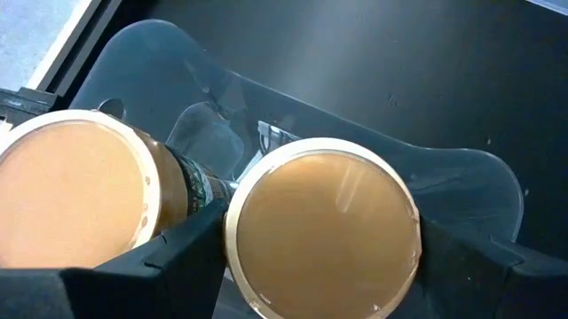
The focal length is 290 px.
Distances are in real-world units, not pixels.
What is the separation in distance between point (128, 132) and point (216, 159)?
11.8 cm

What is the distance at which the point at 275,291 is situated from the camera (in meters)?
0.085

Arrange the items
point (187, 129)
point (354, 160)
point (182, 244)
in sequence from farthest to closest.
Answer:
point (187, 129) > point (354, 160) > point (182, 244)

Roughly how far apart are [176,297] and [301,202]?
42 mm

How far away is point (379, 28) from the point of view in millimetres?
227

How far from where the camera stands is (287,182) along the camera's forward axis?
0.294 feet

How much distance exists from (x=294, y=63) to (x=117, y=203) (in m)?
0.173

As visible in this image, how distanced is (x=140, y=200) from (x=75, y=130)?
0.100 ft

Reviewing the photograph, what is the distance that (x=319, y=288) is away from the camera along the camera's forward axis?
0.278 ft

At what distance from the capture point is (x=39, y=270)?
3.6cm

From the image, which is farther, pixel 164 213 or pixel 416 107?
pixel 416 107

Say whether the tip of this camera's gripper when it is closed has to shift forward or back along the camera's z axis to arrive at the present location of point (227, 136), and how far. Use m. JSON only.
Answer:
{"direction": "forward", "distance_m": 0.097}

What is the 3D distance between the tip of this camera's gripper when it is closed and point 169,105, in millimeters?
121

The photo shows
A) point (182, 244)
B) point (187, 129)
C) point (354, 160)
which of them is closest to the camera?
point (182, 244)

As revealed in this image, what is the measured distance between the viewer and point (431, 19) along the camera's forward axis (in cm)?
22.8

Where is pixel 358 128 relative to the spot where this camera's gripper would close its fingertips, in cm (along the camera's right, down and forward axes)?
(4.3, -4.5, 10.3)

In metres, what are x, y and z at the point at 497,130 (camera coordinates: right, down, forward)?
(0.158, -0.024, 0.213)

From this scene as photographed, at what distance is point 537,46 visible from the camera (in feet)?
0.736

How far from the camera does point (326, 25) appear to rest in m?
0.227

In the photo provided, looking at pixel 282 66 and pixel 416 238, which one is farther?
pixel 282 66

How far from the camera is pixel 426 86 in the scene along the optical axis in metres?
0.219

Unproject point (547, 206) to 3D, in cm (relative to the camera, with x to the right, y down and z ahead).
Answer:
(18.7, 3.2, 20.4)

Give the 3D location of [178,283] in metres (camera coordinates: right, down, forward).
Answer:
(-0.024, 0.027, 0.063)

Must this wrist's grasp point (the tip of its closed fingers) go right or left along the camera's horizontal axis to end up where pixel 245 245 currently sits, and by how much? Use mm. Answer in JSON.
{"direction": "left", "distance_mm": 22}

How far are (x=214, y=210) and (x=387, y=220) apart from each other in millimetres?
54
